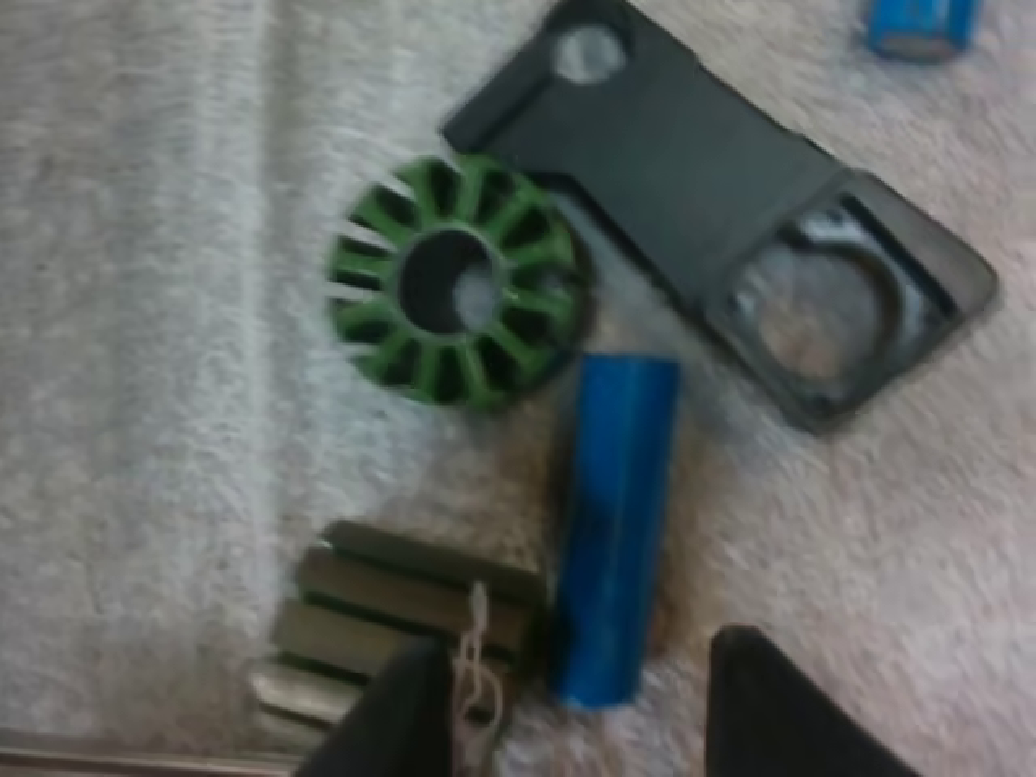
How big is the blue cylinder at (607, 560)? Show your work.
Actual span ≈ 6.2 cm
Opposite edges: (589, 710), (633, 355)
Span in pixels = √((633 − 589)² + (710 − 355)²) = 358 px
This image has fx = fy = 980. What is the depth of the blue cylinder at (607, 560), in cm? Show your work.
Distance = focal length × actual span ÷ span in pixels = 980 × 6.2 ÷ 358 = 17.0 cm
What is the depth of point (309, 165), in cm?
18.8
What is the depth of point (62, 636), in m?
0.200
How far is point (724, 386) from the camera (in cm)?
17.8
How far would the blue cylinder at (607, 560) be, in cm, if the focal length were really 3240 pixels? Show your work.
Distance = focal length × actual span ÷ span in pixels = 3240 × 6.2 ÷ 358 = 56.1 cm
